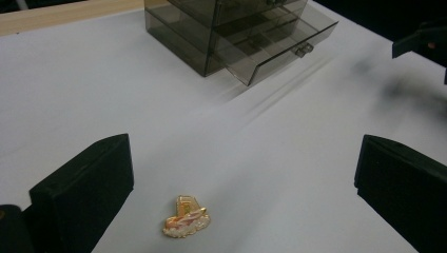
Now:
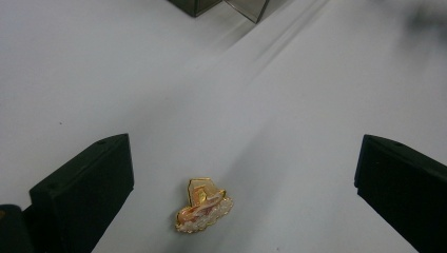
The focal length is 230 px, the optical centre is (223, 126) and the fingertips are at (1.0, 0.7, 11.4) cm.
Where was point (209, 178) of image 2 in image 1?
[194, 197]
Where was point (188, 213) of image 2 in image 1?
[174, 221]
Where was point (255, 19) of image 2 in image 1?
[247, 83]
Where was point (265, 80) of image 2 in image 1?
[253, 128]
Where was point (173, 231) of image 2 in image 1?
[161, 234]
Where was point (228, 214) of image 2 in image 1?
[206, 228]
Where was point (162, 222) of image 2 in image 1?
[154, 227]
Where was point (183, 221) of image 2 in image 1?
[169, 227]
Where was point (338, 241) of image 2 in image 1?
out of view
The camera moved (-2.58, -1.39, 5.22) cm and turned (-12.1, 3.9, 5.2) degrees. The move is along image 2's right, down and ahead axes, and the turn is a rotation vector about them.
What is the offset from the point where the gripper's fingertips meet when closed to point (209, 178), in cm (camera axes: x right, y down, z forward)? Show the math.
In image 1: (194, 197)
Lens distortion: small
Corrected for the turn = (194, 197) rotated by (12.1, -3.9, -5.2) degrees = (184, 150)
Disparity in y = 150 − 178 = -28 px
Pixels from centre = 150 − 126 = 24 px
Depth = (focal length × move down − pixels from centre × move ahead) ÷ disparity = (230 × (-1.39) − 24 × 5.22) ÷ (-28) = (-319.7 − 125.28) ÷ (-28) = -444.98 ÷ (-28) = 15.9 cm
Right of the camera = (x − centre x) × depth ÷ focal length = (209 − 223) × 15.9 ÷ 230 = -1.0 cm
Down from the camera = (y − centre y) × depth ÷ focal length = (178 − 126) × 15.9 ÷ 230 = 3.6 cm
Offset = (right, down, depth) − fingertips = (-1.0, 3.6, 15.9) − (1.0, 0.7, 11.4) = (-2.0, 2.9, 4.5) cm
Between the fingers? no
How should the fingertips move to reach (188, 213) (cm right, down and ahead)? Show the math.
In image 1: (174, 221)
Lens distortion: small
Corrected for the turn = (174, 221) rotated by (12.1, -3.9, -5.2) degrees = (167, 173)
Disparity in y = 173 − 213 = -40 px
Pixels from centre = 173 − 126 = 47 px
Depth = (focal length × move down − pixels from centre × move ahead) ÷ disparity = (230 × (-1.39) − 47 × 5.22) ÷ (-40) = (-319.7 − 245.34) ÷ (-40) = -565.04 ÷ (-40) = 14.1 cm
Right of the camera = (x − centre x) × depth ÷ focal length = (188 − 223) × 14.1 ÷ 230 = -2.1 cm
Down from the camera = (y − centre y) × depth ÷ focal length = (213 − 126) × 14.1 ÷ 230 = 5.3 cm
Offset = (right, down, depth) − fingertips = (-2.1, 5.3, 14.1) − (1.0, 0.7, 11.4) = (-3.1, 4.6, 2.7) cm
Between the fingers? no
